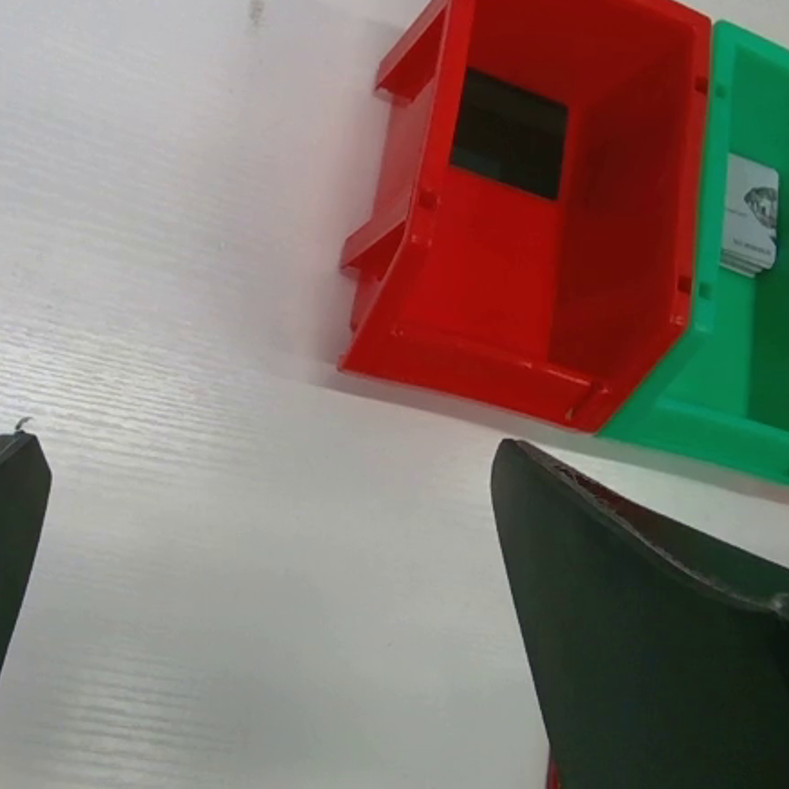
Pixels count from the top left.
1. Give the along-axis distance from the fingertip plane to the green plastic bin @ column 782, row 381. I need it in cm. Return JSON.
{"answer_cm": 15.9}
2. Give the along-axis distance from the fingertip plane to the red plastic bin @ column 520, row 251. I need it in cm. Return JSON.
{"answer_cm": 19.6}
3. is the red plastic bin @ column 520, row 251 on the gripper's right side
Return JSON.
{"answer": true}
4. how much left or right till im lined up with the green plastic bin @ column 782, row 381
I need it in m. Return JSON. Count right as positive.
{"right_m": 0.248}
